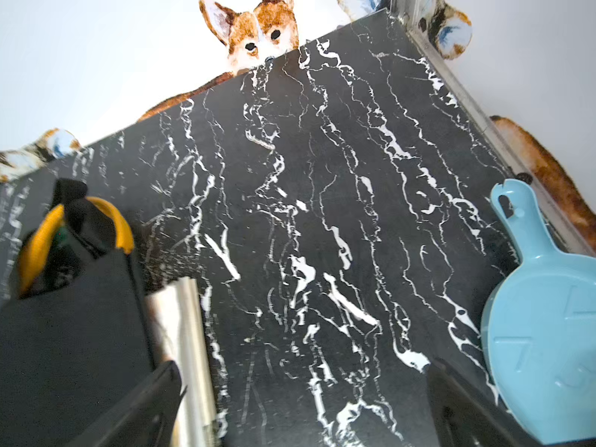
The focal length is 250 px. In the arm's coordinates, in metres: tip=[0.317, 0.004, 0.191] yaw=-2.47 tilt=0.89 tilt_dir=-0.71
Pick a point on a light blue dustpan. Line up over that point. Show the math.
Light blue dustpan: at (578, 331)
Where the gripper would land: (345, 354)
Error right in the image ~ 0.203 m
Error up in the image ~ 0.020 m
Image right, in the arm's axes = (cos(yaw), sin(yaw)) = (cos(-2.47), sin(-2.47)) = (-0.783, -0.622)
Image up, in the arm's axes = (-sin(yaw), cos(yaw)) = (0.622, -0.783)
Move = error right * image right + error up * image up = 0.203 * (-0.783, -0.622) + 0.020 * (0.622, -0.783) = (-0.147, -0.142) m
New position = tip + move = (0.317, 0.004) + (-0.147, -0.142) = (0.170, -0.138) m
Distance to move = sqrt((-0.147)**2 + (-0.142)**2) = 0.204 m
Already lined up (within 0.02 m)? 0.204 >= 0.02, so no
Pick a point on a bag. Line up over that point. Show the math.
Bag: at (52, 351)
Where the gripper would land: (345, 354)
Error right in the image ~ -0.342 m
Error up in the image ~ -0.001 m
Image right, in the arm's axes = (cos(yaw), sin(yaw)) = (cos(-2.47), sin(-2.47)) = (-0.783, -0.622)
Image up, in the arm's axes = (-sin(yaw), cos(yaw)) = (0.622, -0.783)
Move = error right * image right + error up * image up = -0.342 * (-0.783, -0.622) + (-0.001) * (0.622, -0.783) = (0.267, 0.214) m
New position = tip + move = (0.317, 0.004) + (0.267, 0.214) = (0.584, 0.218) m
Distance to move = sqrt(0.267**2 + 0.214**2) = 0.342 m
Already lined up (within 0.02 m)? 0.342 >= 0.02, so no
